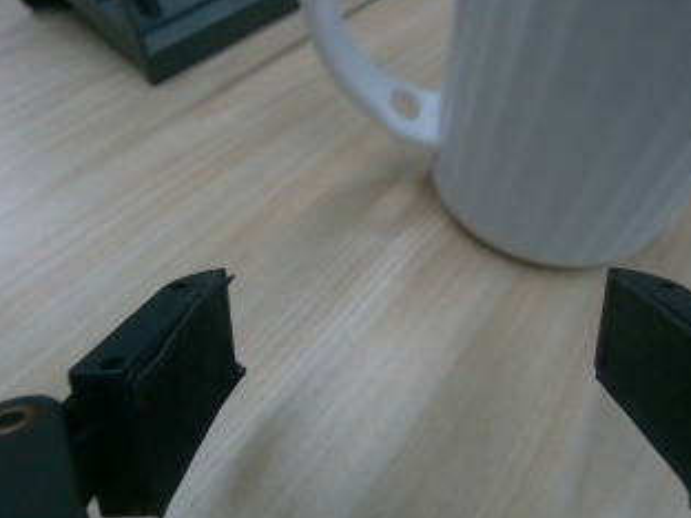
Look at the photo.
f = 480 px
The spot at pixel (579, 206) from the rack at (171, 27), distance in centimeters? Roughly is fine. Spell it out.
eighteen centimetres
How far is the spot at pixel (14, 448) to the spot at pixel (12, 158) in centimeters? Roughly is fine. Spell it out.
sixteen centimetres
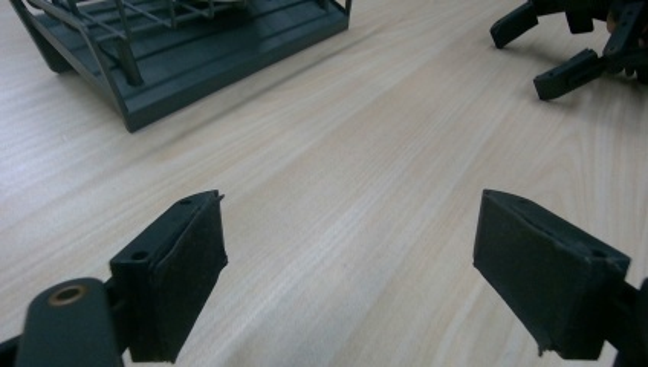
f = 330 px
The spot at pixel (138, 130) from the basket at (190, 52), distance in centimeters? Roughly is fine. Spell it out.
seven centimetres
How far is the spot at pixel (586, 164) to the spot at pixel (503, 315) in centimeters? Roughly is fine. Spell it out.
fourteen centimetres
